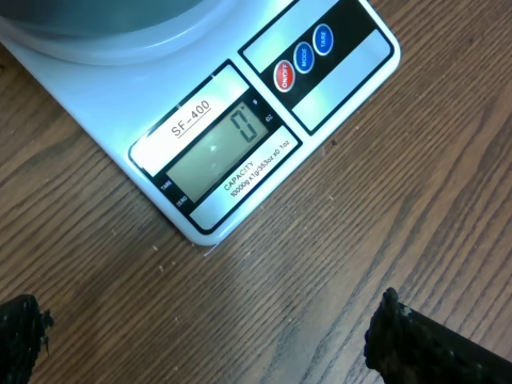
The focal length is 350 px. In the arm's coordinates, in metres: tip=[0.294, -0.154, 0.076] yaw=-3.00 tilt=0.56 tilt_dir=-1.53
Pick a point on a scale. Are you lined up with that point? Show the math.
Scale: at (209, 95)
Where the gripper would land: (200, 274)
Error right in the image ~ 0.002 m
Error up in the image ~ 0.087 m
Image right, in the arm's axes = (cos(yaw), sin(yaw)) = (cos(-3.00), sin(-3.00)) = (-0.990, -0.141)
Image up, in the arm's axes = (-sin(yaw), cos(yaw)) = (0.141, -0.990)
Move = error right * image right + error up * image up = 0.002 * (-0.990, -0.141) + 0.087 * (0.141, -0.990) = (0.010, -0.086) m
Target = tip + move = (0.294, -0.154) + (0.010, -0.086) = (0.304, -0.240) m
Length of the move = sqrt(0.010**2 + (-0.086)**2) = 0.087 m
Lined up (within 0.02 m)? 0.087 >= 0.02, so no
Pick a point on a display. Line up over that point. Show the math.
Display: at (226, 143)
Where the gripper would land: (200, 274)
Error right in the image ~ 0.011 m
Error up in the image ~ 0.064 m
Image right, in the arm's axes = (cos(yaw), sin(yaw)) = (cos(-3.00), sin(-3.00)) = (-0.990, -0.141)
Image up, in the arm's axes = (-sin(yaw), cos(yaw)) = (0.141, -0.990)
Move = error right * image right + error up * image up = 0.011 * (-0.990, -0.141) + 0.064 * (0.141, -0.990) = (-0.002, -0.065) m
Target = tip + move = (0.294, -0.154) + (-0.002, -0.065) = (0.292, -0.219) m
Length of the move = sqrt((-0.002)**2 + (-0.065)**2) = 0.065 m
Lined up to begin with (within 0.02 m)? 0.065 >= 0.02, so no
